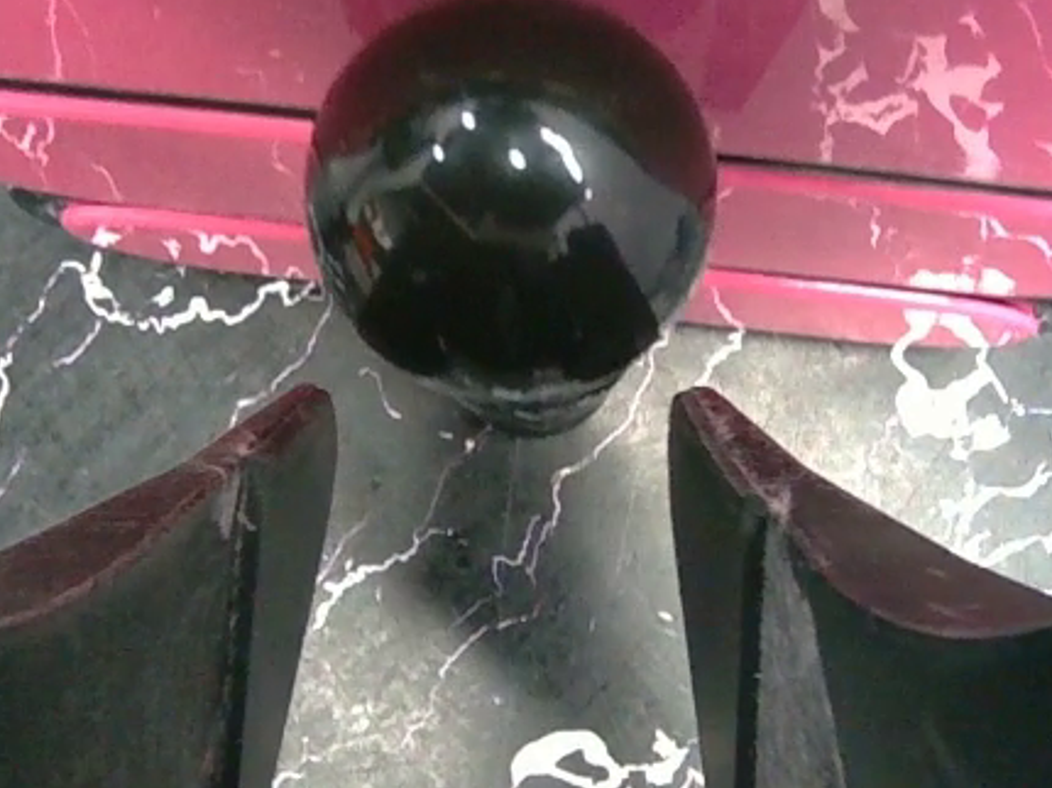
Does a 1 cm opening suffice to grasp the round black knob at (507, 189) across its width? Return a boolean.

False

